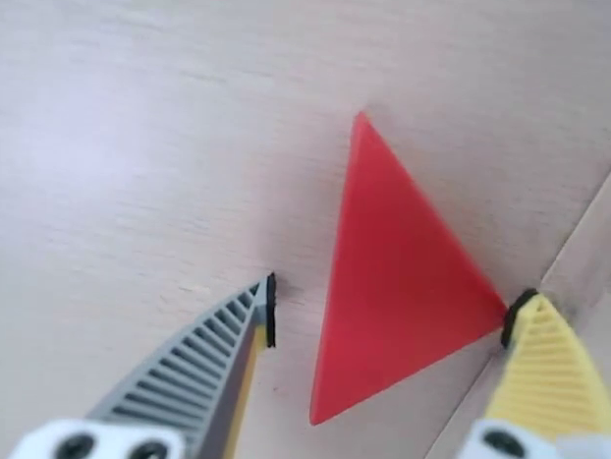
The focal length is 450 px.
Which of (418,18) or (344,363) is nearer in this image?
(418,18)

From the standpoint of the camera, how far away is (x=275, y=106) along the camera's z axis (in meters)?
0.104

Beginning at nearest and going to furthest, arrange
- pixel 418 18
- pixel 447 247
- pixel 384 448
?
pixel 418 18 < pixel 447 247 < pixel 384 448

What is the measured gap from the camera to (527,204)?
0.114 metres

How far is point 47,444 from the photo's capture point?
68mm

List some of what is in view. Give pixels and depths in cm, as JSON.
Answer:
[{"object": "red triangle", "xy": [403, 268], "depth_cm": 11.7}, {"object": "bench", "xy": [138, 141], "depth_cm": 10.8}]

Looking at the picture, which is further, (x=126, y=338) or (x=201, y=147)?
(x=126, y=338)

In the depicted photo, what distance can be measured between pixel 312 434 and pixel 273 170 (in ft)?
0.322

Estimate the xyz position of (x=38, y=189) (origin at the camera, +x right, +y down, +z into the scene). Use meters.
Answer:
(-0.068, -0.010, 0.113)

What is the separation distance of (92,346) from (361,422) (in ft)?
0.299

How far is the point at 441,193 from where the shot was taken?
11.4 cm

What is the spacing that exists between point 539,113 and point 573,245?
0.117 ft

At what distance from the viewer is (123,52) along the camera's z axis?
99 millimetres

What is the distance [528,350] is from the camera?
99 mm

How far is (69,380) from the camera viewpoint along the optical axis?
0.145 metres

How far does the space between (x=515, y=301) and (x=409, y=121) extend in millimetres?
58

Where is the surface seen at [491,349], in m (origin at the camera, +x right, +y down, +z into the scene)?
(0.056, 0.036, 0.137)

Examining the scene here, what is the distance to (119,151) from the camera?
0.109 meters
